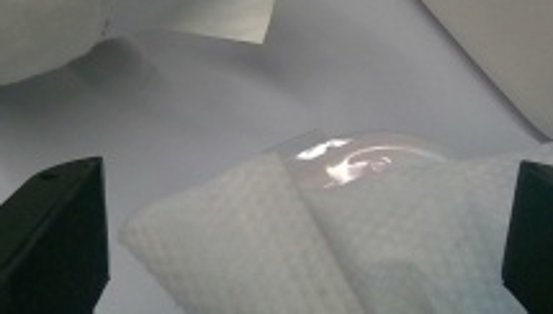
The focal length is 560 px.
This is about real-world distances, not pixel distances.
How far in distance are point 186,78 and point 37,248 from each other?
0.672 feet

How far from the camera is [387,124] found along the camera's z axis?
24.5 cm

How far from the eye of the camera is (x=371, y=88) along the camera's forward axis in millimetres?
257

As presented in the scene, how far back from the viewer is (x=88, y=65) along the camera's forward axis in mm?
281

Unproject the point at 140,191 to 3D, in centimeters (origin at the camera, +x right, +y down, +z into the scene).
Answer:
(-5.8, 1.5, 23.4)

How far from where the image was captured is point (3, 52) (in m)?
0.20

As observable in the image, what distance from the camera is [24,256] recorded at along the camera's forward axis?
2.68 inches

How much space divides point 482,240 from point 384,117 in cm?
11.2

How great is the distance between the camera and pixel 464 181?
0.15m

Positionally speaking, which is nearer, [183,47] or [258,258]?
[258,258]

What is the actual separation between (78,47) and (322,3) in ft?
0.44

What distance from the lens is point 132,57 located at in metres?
0.28

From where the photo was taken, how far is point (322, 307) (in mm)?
111

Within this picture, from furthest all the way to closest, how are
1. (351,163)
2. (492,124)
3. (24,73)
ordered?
(492,124), (24,73), (351,163)

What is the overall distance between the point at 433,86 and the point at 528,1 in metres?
0.06

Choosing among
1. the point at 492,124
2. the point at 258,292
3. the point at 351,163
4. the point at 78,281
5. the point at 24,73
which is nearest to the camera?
the point at 78,281

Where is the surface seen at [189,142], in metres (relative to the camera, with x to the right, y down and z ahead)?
(-0.039, -0.006, 0.247)

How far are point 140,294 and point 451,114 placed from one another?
5.86 inches

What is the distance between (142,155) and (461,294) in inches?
6.12

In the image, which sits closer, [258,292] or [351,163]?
[258,292]

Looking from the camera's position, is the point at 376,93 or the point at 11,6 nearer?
the point at 11,6

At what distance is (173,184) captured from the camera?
235 mm

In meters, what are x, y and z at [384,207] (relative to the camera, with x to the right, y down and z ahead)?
(0.029, 0.014, 0.153)
